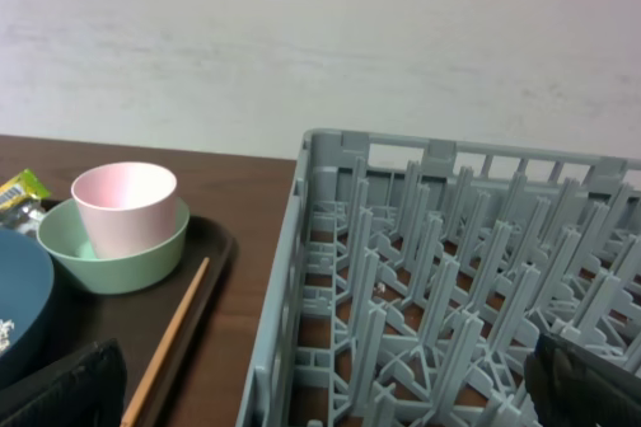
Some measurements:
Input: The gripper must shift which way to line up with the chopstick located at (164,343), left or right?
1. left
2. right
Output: 1
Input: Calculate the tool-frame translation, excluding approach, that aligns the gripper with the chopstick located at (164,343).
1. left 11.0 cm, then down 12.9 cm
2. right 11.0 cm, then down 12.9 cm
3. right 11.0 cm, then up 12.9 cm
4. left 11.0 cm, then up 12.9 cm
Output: 1
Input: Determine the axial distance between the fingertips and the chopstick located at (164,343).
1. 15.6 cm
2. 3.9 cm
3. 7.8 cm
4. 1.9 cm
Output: 1
